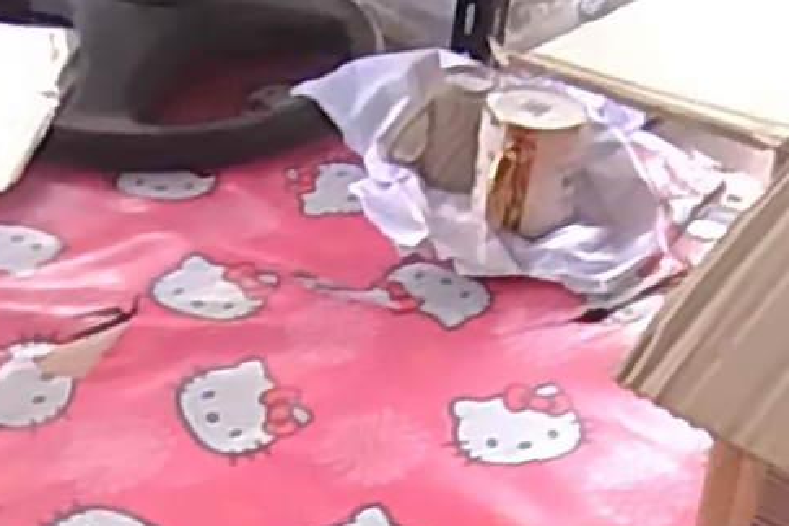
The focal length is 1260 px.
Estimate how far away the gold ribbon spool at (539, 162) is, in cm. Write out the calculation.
Endpoints: (531, 85), (531, 240)
Real span ≈ 11.9 cm
Apparent span = 240 − 85 = 155 px
Depth = focal length × real span ÷ apparent span = 1260 × 11.9 ÷ 155 = 96.7 cm
